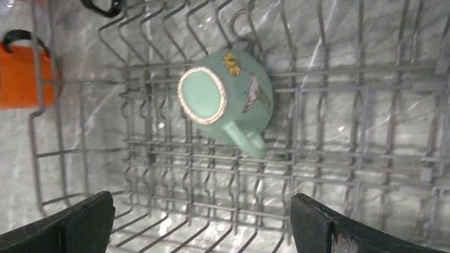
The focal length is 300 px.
As viewed by the camera, the gripper fingers sit, relative to the mint-green cup at x=225, y=92, on the left.
In this photo, the way the orange mug at x=5, y=85 must go, left or right, to reach the mint-green cup at x=225, y=92 is right.
Pushing the mint-green cup at x=225, y=92 to the orange mug at x=5, y=85 moves it, in depth from the camera, farther
